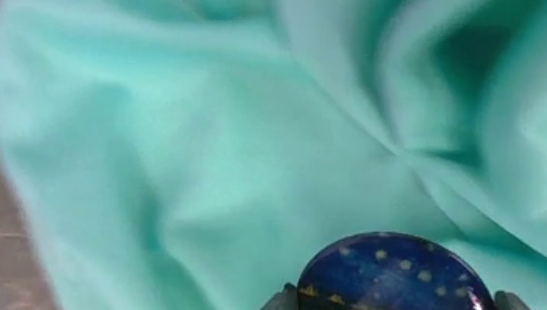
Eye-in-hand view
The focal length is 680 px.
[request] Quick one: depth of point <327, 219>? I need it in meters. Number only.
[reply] 0.233
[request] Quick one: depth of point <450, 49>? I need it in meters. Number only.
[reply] 0.205
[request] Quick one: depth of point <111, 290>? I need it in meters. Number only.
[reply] 0.225
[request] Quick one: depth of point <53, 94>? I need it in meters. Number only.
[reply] 0.231
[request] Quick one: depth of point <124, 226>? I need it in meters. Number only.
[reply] 0.231
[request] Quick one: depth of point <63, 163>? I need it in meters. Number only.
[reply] 0.230
